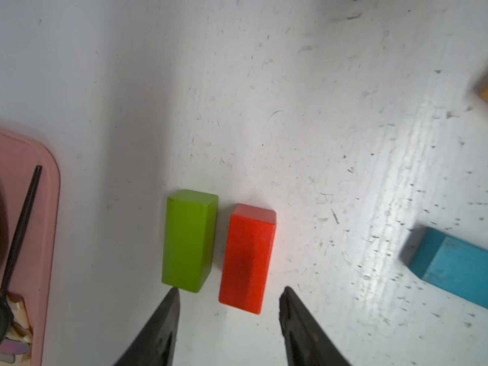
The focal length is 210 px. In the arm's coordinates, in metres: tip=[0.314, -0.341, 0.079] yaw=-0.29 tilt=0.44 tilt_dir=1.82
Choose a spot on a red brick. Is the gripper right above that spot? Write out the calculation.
Red brick: pixel (246, 258)
Spot straight below the gripper: (244, 256)
Offset right in the image ≈ 0.002 m
Offset up in the image ≈ -0.002 m
Image right, in the arm's axes = (cos(yaw), sin(yaw)) = (cos(-0.29), sin(-0.29)) = (0.958, -0.286)
Image up, in the arm's axes = (-sin(yaw), cos(yaw)) = (0.286, 0.958)
Move = offset right × image right + offset up × image up = 0.002 × (0.958, -0.286) + (-0.002) × (0.286, 0.958) = (0.001, -0.002) m
Goal = tip + move = (0.314, -0.341) + (0.001, -0.002) = (0.315, -0.343) m
Distance to move = √(0.001² + (-0.002)²) = 0.002 m
Lined up (within 0.02 m)? 0.002 < 0.02, so yes
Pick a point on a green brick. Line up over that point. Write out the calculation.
Green brick: pixel (189, 240)
Spot straight below the gripper: (244, 256)
Offset right in the image ≈ -0.039 m
Offset up in the image ≈ 0.007 m
Image right, in the arm's axes = (cos(yaw), sin(yaw)) = (cos(-0.29), sin(-0.29)) = (0.958, -0.286)
Image up, in the arm's axes = (-sin(yaw), cos(yaw)) = (0.286, 0.958)
Move = offset right × image right + offset up × image up = -0.039 × (0.958, -0.286) + 0.007 × (0.286, 0.958) = (-0.035, 0.018) m
Goal = tip + move = (0.314, -0.341) + (-0.035, 0.018) = (0.279, -0.323) m
Distance to move = √((-0.035)² + 0.018²) = 0.039 m
Lined up already (within 0.02 m)? 0.039 ≥ 0.02, so no
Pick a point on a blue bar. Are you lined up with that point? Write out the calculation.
Blue bar: pixel (470, 278)
Spot straight below the gripper: (244, 256)
Offset right in the image ≈ 0.129 m
Offset up in the image ≈ -0.005 m
Image right, in the arm's axes = (cos(yaw), sin(yaw)) = (cos(-0.29), sin(-0.29)) = (0.958, -0.286)
Image up, in the arm's axes = (-sin(yaw), cos(yaw)) = (0.286, 0.958)
Move = offset right × image right + offset up × image up = 0.129 × (0.958, -0.286) + (-0.005) × (0.286, 0.958) = (0.122, -0.042) m
Goal = tip + move = (0.314, -0.341) + (0.122, -0.042) = (0.436, -0.383) m
Distance to move = √(0.122² + (-0.042)²) = 0.129 m
Lined up (within 0.02 m)? 0.129 ≥ 0.02, so no
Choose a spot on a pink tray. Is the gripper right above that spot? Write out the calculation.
Pink tray: pixel (45, 190)
Spot straight below the gripper: (244, 256)
Offset right in the image ≈ -0.201 m
Offset up in the image ≈ 0.030 m
Image right, in the arm's axes = (cos(yaw), sin(yaw)) = (cos(-0.29), sin(-0.29)) = (0.958, -0.286)
Image up, in the arm's axes = (-sin(yaw), cos(yaw)) = (0.286, 0.958)
Move = offset right × image right + offset up × image up = -0.201 × (0.958, -0.286) + 0.030 × (0.286, 0.958) = (-0.184, 0.086) m
Goal = tip + move = (0.314, -0.341) + (-0.184, 0.086) = (0.130, -0.255) m
Distance to move = √((-0.184)² + 0.086²) = 0.203 m
Lined up (within 0.02 m)? 0.203 ≥ 0.02, so no
